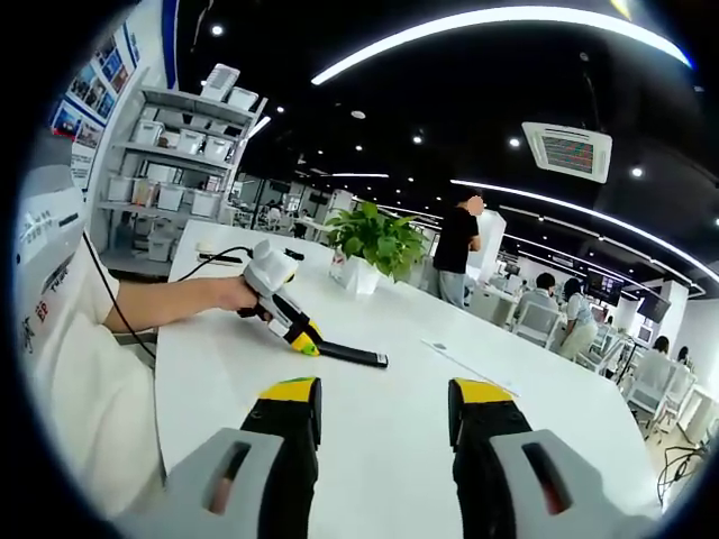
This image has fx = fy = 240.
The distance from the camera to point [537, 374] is 0.54 meters.
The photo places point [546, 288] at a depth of 2.26 meters.
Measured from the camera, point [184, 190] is 1.63 meters away.
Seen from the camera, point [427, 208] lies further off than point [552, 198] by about 2.03 meters.
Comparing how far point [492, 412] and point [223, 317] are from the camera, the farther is point [223, 317].
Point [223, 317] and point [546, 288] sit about 2.94 meters from each other.
